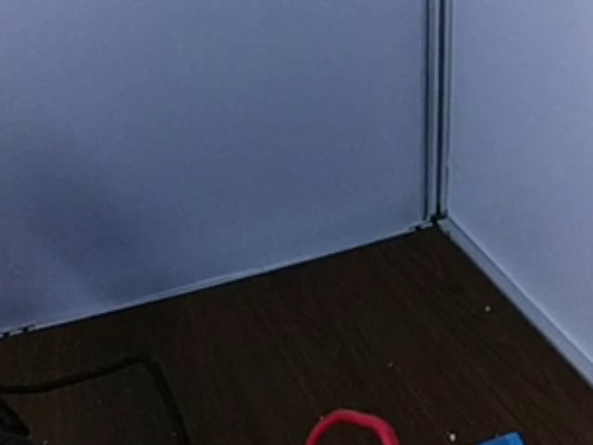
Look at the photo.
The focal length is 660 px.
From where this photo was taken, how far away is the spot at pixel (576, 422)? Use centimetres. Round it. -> 65 cm
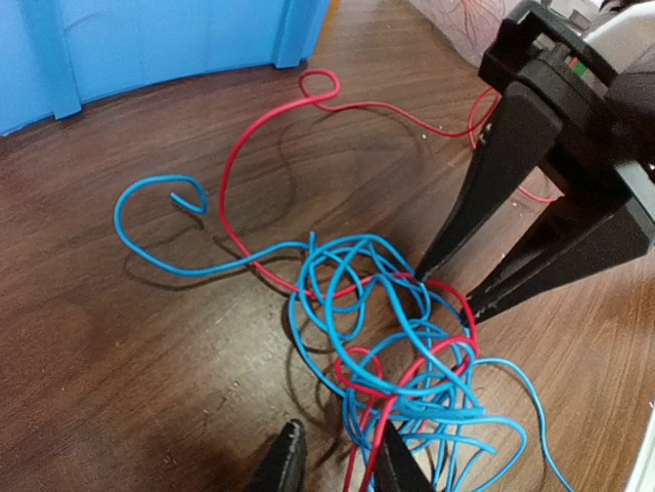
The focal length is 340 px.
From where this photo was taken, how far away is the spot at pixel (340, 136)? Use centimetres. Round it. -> 18 cm
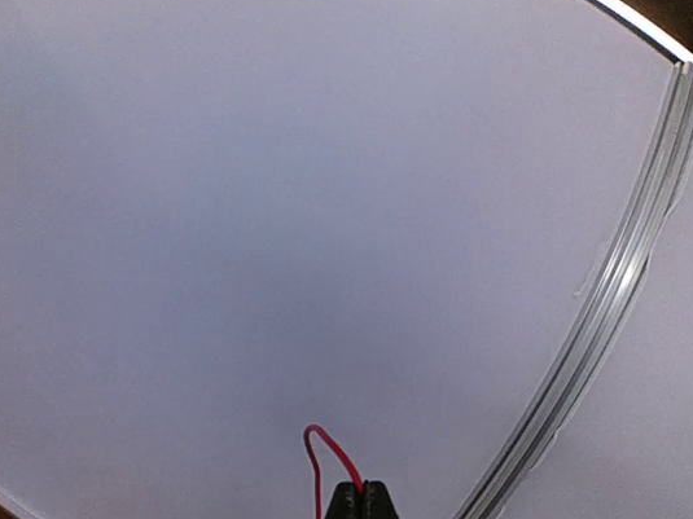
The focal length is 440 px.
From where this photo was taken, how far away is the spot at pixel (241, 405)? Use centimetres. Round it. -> 45 cm
